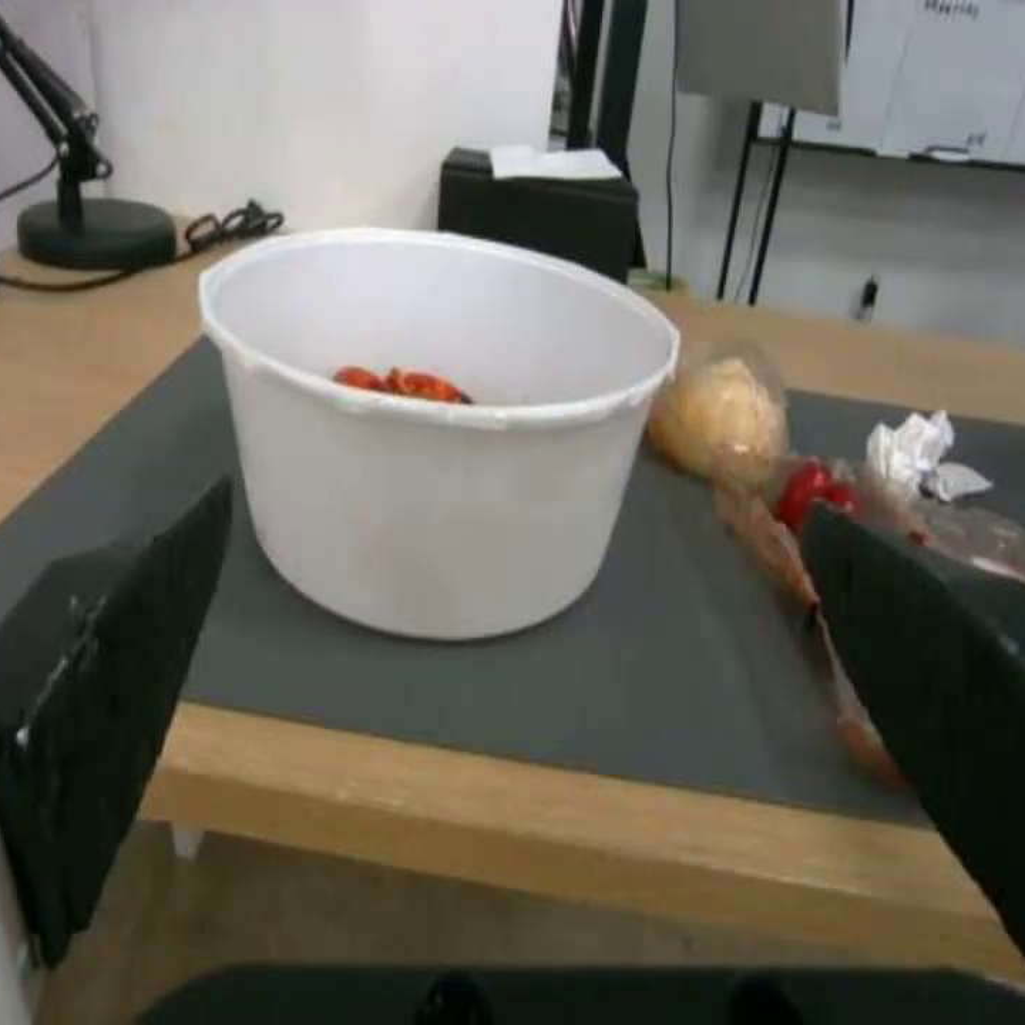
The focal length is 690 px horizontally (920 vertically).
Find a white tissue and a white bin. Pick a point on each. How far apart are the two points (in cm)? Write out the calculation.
White tissue: at (511, 161), depth ≈ 67.2 cm
White bin: at (426, 517), depth ≈ 25.7 cm
Offset in the image plane ≈ 26.6 cm
Depth offset = 67.2 − 25.7 = 41.5 cm
Distance = √(offset in the image plane² + depth offset²) = √(26.6² + 41.5²) = 49.3 cm
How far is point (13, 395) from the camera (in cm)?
41.8
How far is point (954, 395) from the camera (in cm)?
62.6
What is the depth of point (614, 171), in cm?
67.9
